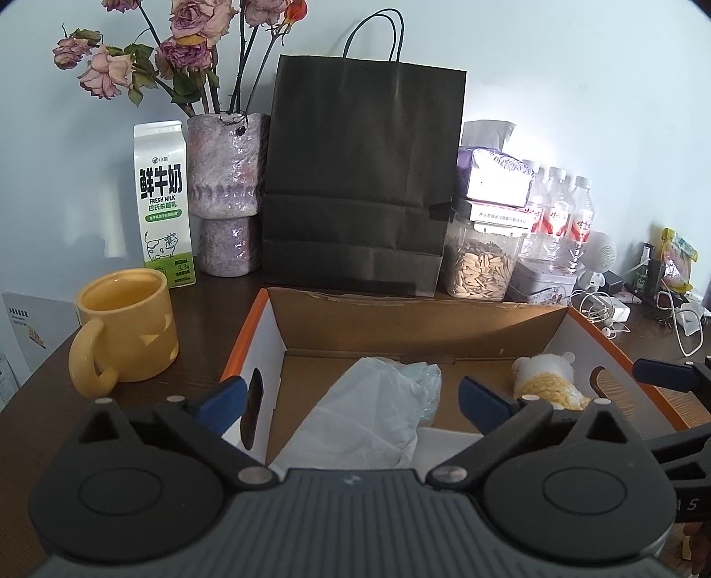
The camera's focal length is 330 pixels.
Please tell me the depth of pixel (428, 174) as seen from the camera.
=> 41.5cm
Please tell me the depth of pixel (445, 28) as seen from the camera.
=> 40.5cm
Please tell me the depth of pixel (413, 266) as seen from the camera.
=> 46.7cm
